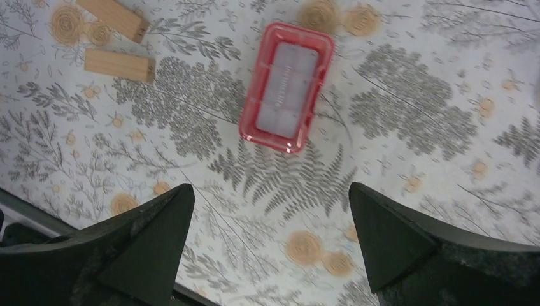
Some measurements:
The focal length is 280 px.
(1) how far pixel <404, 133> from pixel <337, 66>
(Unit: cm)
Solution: 9.3 centimeters
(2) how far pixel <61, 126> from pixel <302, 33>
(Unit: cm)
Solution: 30.0 centimeters
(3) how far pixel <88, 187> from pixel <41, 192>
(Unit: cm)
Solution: 6.9 centimeters
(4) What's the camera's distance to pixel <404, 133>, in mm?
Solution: 270 millimeters
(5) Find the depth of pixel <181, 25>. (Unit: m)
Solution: 0.289 meters
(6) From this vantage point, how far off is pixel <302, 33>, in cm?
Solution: 25.4 centimeters
